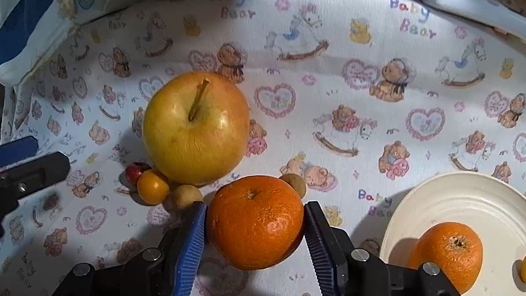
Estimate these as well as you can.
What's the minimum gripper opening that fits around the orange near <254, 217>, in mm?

Approximately 43mm.

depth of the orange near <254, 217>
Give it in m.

Looks like 0.100m.

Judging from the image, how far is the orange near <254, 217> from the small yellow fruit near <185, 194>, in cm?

approx 8.9cm

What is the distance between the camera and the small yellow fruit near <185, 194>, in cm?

Around 17.3cm.

